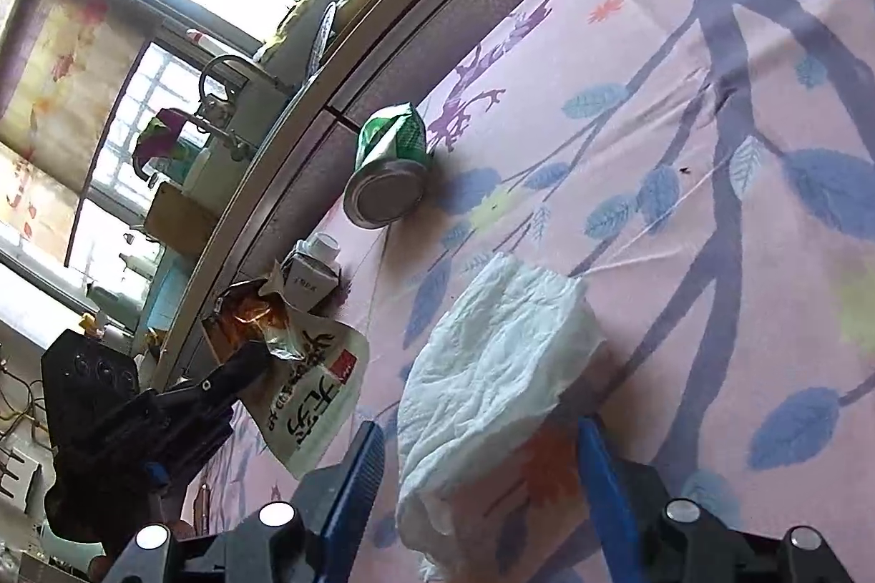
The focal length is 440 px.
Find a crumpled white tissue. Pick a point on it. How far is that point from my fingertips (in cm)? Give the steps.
Where the fingertips would meet: at (482, 442), depth ≈ 12.9 cm
Crumpled white tissue: at (496, 362), depth ≈ 14.0 cm
Forward = object depth - fingertip depth = 14.0 - 12.9 = 1.1 cm
Right of the fingertips ≈ 0.4 cm
Down from the fingertips ≈ -2.3 cm
Total distance = √(forward² + right² + down²) = √(1.1² + 0.4² + (-2.3)²) = 2.6 cm
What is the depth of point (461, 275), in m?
0.225
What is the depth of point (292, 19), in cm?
93.7
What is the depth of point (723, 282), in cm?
11.6
